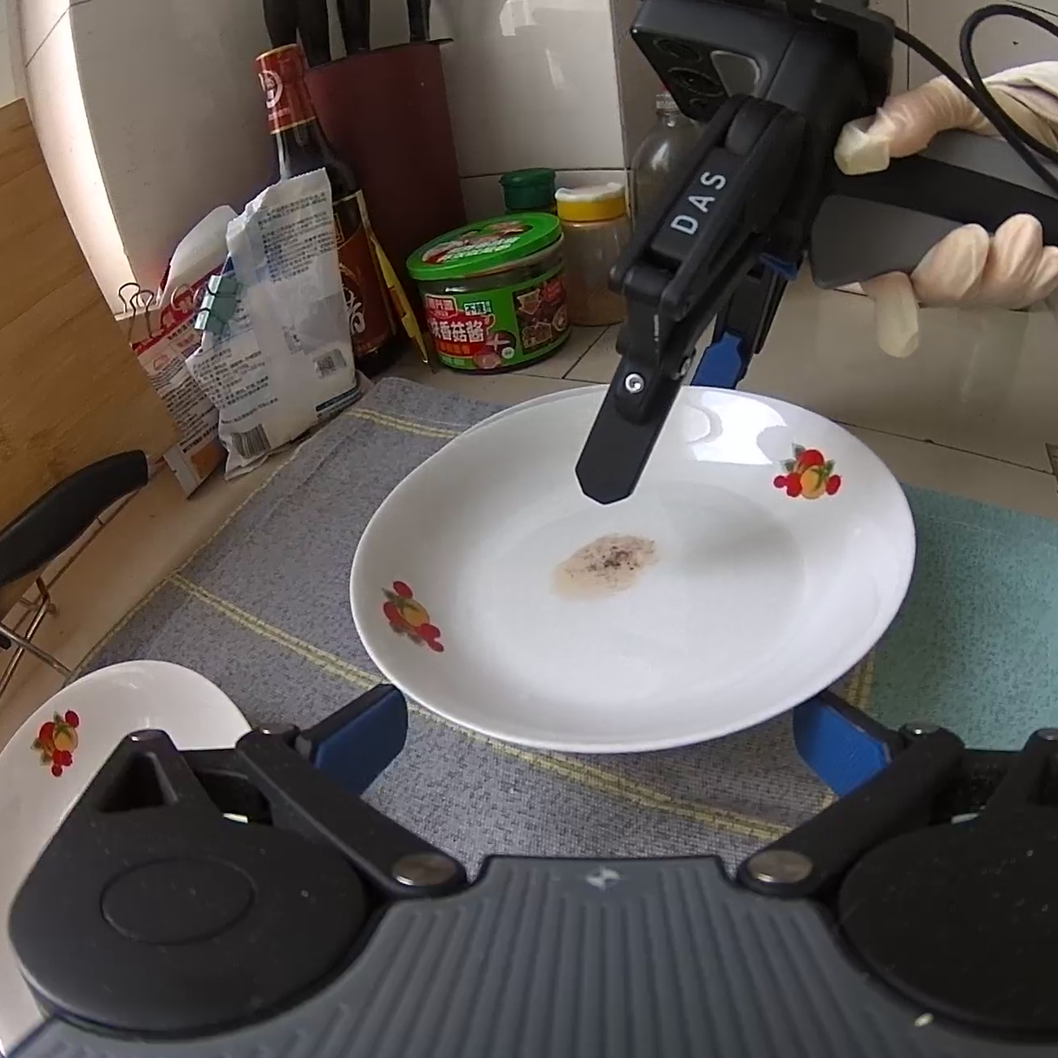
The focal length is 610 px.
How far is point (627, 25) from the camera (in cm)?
31.6
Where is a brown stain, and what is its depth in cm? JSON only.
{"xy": [634, 570], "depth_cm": 19.2}
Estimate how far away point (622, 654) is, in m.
0.169
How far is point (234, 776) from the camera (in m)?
0.082
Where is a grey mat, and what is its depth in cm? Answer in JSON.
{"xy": [284, 554], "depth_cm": 27.1}
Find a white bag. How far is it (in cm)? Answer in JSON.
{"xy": [276, 326], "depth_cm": 30.6}
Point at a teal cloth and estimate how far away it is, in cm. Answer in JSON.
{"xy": [992, 636], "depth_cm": 20.5}
